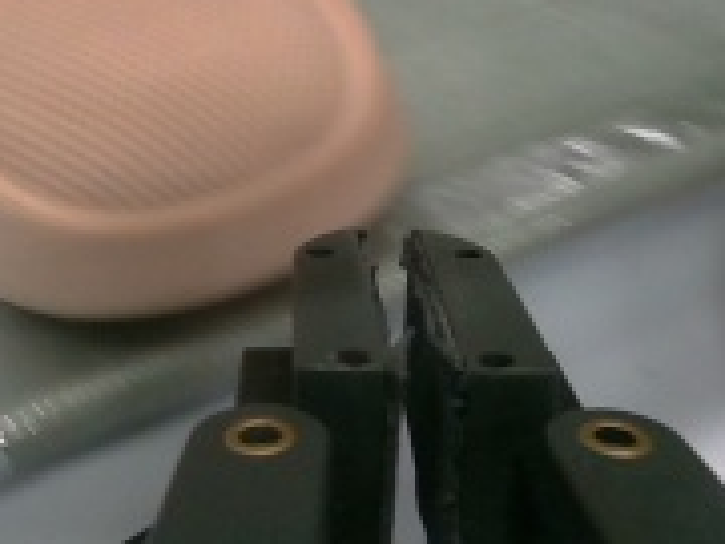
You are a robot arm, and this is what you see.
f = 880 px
[request] I'm wondering how far the spot at pixel (58, 384) is from the spot at pixel (686, 122).
Options: 0.043 m | 0.024 m | 0.077 m | 0.138 m
[reply] 0.138 m
[request] From this vantage point, how far off is the spot at pixel (686, 122)?
Options: 0.093 m | 0.191 m | 0.391 m | 0.799 m
[reply] 0.191 m
[request] In this picture, how far from the camera is the spot at pixel (400, 155)?
Options: 0.155 m | 0.082 m
[reply] 0.155 m
[request] How far do you reckon the spot at pixel (565, 288) is from the spot at pixel (598, 62)?
Options: 0.016 m | 0.063 m | 0.040 m | 0.026 m
[reply] 0.063 m
[request] Of the spot at pixel (58, 384) and the spot at pixel (598, 62), which is a longer way from the camera?
Options: the spot at pixel (58, 384) | the spot at pixel (598, 62)
[reply] the spot at pixel (598, 62)
[request] How far away does the spot at pixel (98, 255) sit from the point where this was shot?
Options: 0.224 m | 0.130 m | 0.076 m | 0.044 m
[reply] 0.130 m
[request] Depth estimate for the spot at pixel (565, 288), please.
Options: 0.640 m | 0.166 m | 0.326 m
[reply] 0.166 m
[request] Estimate the true distance between the spot at pixel (211, 239) and the spot at pixel (400, 155).
Options: 0.040 m | 0.138 m | 0.074 m | 0.021 m
[reply] 0.040 m
